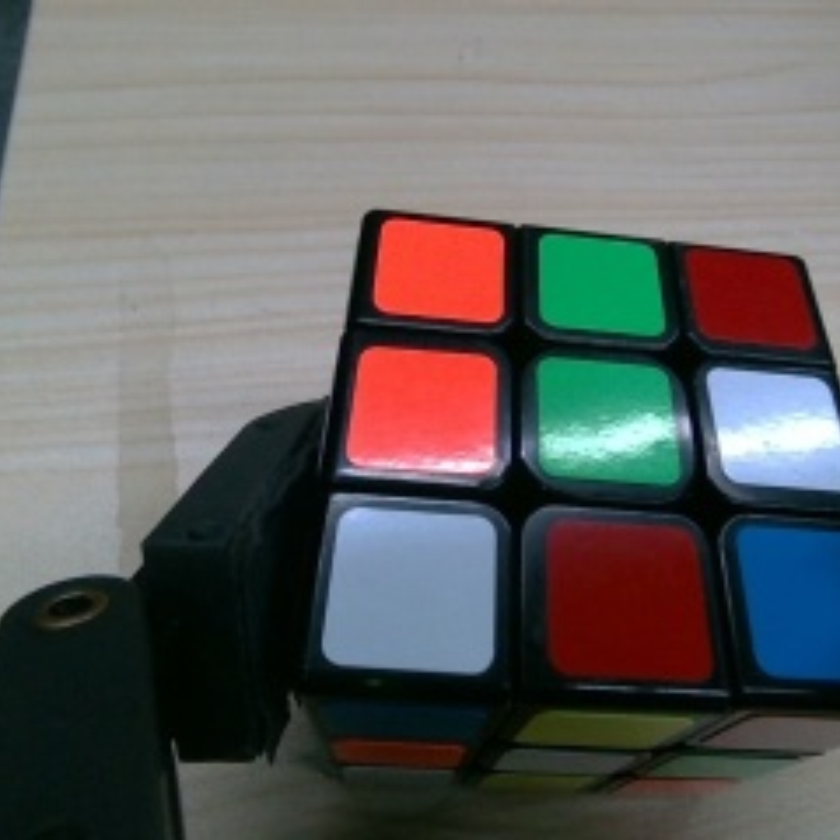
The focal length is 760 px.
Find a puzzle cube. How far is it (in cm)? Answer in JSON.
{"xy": [596, 474], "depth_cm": 7.7}
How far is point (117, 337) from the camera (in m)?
0.145
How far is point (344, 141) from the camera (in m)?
0.183
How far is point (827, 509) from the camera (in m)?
0.078
